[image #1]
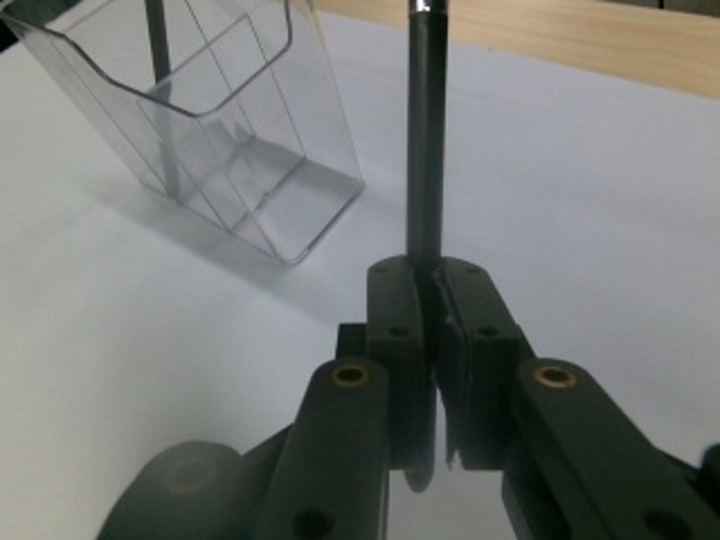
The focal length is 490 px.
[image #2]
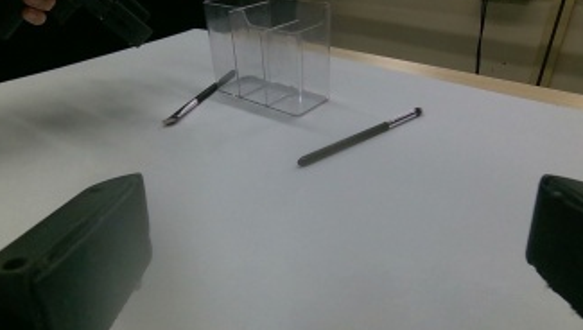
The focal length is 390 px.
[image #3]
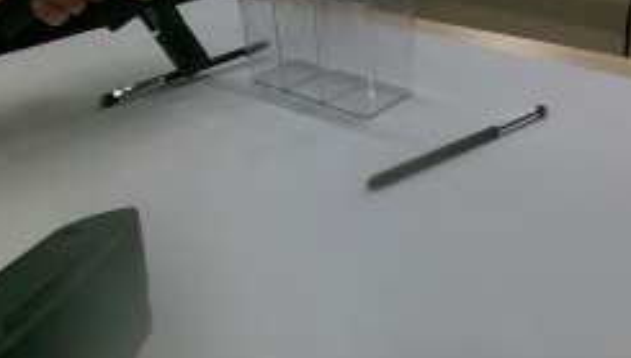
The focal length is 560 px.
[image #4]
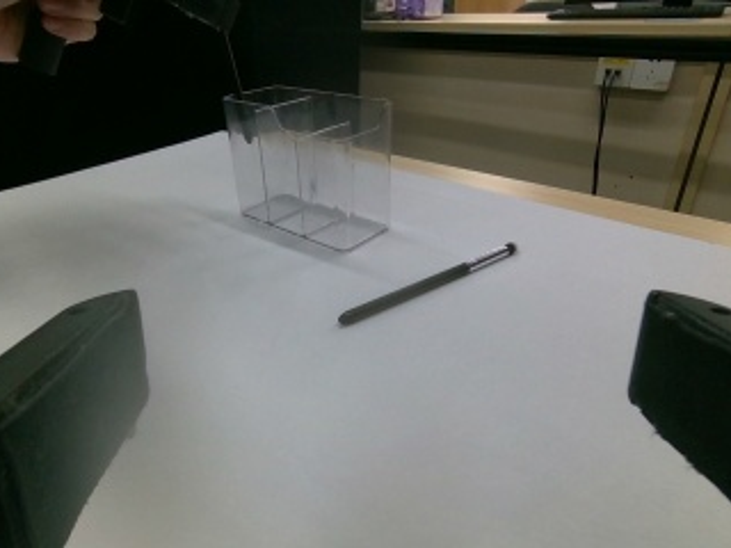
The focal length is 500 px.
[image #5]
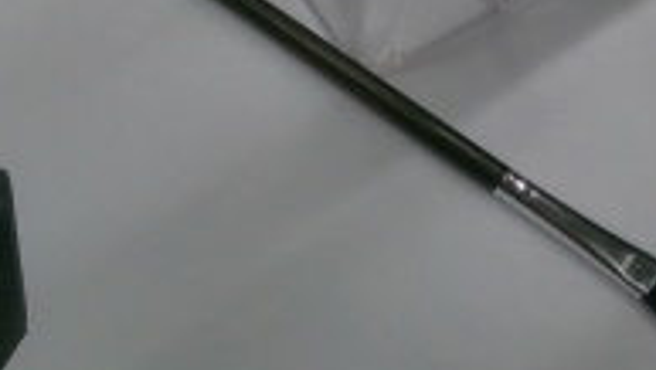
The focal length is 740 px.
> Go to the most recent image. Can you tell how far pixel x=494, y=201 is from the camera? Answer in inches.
7.1
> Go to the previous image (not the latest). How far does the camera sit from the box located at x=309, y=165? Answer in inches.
13.8
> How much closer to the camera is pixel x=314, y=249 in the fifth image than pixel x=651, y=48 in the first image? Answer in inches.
4.4
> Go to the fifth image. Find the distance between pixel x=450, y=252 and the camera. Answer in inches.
6.9
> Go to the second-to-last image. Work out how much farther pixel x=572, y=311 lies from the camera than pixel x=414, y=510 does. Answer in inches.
4.4
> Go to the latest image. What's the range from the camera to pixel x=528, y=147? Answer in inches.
7.3
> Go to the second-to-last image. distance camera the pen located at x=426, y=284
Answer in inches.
12.6
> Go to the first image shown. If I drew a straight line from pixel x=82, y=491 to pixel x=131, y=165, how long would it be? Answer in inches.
6.2
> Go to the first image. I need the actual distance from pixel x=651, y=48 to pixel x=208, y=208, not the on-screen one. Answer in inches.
10.7
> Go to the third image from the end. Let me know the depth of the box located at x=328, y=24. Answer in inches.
14.7
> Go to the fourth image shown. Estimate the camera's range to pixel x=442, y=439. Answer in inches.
8.5
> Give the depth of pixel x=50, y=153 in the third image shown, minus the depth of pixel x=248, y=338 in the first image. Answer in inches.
7.2
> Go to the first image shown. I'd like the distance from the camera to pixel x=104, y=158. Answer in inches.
11.9
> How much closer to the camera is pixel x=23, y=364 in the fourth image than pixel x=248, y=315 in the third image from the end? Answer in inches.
7.2
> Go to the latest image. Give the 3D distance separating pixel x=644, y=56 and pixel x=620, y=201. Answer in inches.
1.7
